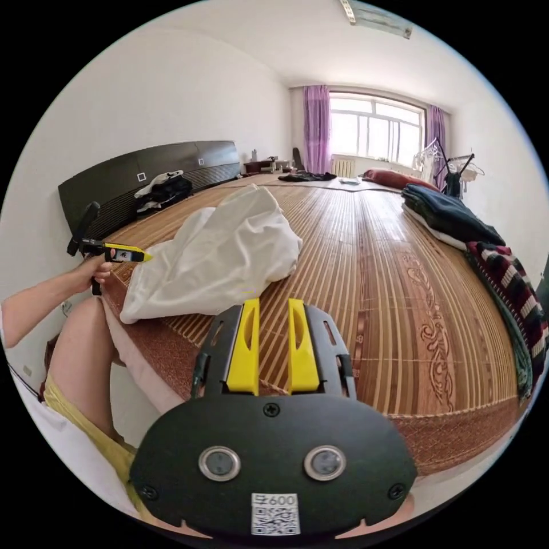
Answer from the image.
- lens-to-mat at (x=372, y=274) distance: 26 cm
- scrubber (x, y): Can't see any scrubber
